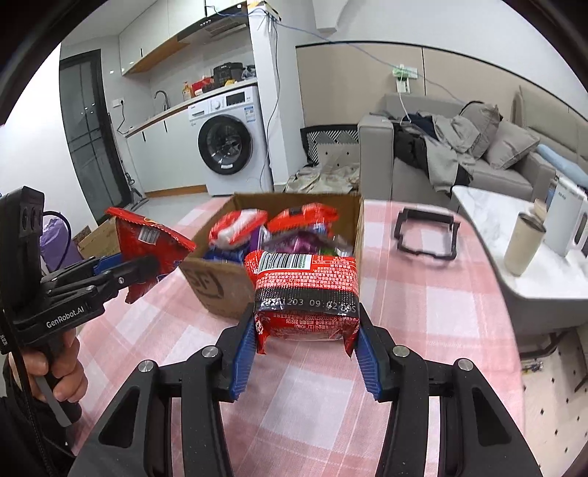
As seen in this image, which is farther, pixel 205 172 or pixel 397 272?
pixel 205 172

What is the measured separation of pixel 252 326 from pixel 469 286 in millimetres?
349

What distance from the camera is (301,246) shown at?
230 millimetres

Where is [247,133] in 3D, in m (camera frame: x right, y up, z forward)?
(-0.424, 0.908, 1.489)

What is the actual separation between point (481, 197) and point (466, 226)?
526 millimetres

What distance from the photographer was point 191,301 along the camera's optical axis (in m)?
0.330

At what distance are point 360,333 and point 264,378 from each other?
0.187 meters

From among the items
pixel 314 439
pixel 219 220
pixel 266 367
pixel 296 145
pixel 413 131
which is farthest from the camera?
pixel 296 145

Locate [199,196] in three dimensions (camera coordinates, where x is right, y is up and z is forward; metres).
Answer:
(-1.063, 0.585, 2.072)

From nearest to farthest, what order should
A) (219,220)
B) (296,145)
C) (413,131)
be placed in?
1. (219,220)
2. (413,131)
3. (296,145)

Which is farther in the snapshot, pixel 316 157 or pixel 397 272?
pixel 316 157

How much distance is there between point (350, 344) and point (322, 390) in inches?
5.95

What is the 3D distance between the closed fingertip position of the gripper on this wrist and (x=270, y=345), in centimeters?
15.9

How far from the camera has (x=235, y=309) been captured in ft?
0.908

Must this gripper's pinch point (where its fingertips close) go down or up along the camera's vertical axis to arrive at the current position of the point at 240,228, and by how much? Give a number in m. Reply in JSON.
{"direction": "up", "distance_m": 0.067}

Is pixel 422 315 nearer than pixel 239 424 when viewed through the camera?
No

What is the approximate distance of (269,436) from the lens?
173 millimetres

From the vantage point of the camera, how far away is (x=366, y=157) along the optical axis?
4.109 feet

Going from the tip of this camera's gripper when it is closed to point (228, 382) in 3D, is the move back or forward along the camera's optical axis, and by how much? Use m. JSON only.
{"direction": "back", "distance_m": 0.067}

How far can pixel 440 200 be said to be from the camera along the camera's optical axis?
1223mm

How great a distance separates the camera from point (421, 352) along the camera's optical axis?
227 mm

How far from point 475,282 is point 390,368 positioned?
1.109 feet

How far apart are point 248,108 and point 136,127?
1.585 m

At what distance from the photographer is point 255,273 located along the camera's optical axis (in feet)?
0.350

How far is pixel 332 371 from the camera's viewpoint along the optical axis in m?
0.229

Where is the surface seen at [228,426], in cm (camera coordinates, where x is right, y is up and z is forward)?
(-8.1, -18.6, 18.1)

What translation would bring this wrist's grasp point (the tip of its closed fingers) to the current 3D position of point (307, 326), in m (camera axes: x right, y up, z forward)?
(0.000, 0.004, -0.032)
